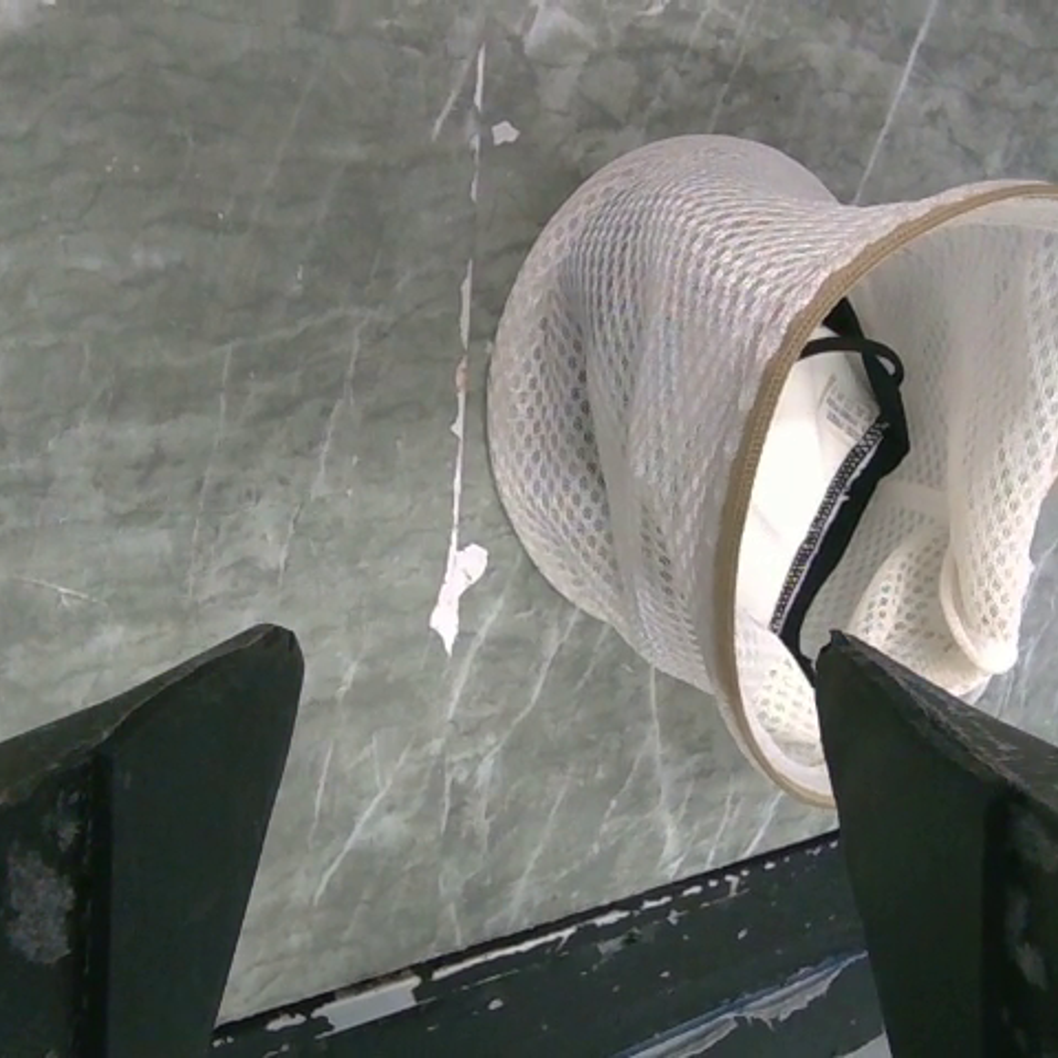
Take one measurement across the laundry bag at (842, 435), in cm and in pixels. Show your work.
Physical size ≈ 15.9 cm
Endpoints: (523, 265), (1032, 537)
Size in the image = √((1032 - 523)² + (537 - 265)²) = 577 px
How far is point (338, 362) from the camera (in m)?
0.253
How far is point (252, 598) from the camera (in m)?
0.251
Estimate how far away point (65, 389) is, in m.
0.217
